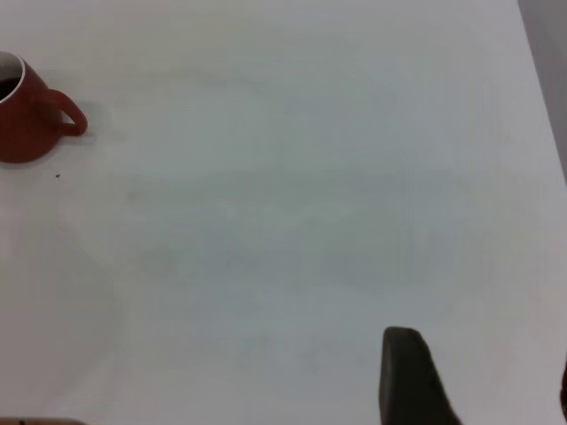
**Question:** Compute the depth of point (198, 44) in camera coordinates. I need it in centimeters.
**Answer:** approx. 58.5 cm

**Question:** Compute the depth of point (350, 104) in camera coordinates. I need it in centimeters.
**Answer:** approx. 54.2 cm

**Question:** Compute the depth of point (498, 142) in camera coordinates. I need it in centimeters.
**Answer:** approx. 51.8 cm

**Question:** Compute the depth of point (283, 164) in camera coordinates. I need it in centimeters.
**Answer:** approx. 51.0 cm

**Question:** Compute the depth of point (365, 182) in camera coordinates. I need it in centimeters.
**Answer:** approx. 49.8 cm

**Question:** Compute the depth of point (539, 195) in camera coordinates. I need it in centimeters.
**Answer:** approx. 48.9 cm

